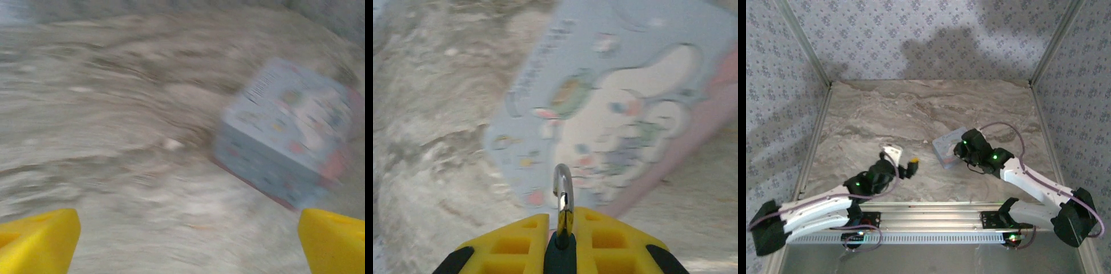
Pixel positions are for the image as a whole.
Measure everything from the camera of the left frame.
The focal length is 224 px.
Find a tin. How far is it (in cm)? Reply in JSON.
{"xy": [288, 134], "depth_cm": 22.4}
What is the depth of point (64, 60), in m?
0.402
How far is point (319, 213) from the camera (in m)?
0.081
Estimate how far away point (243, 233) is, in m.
0.230
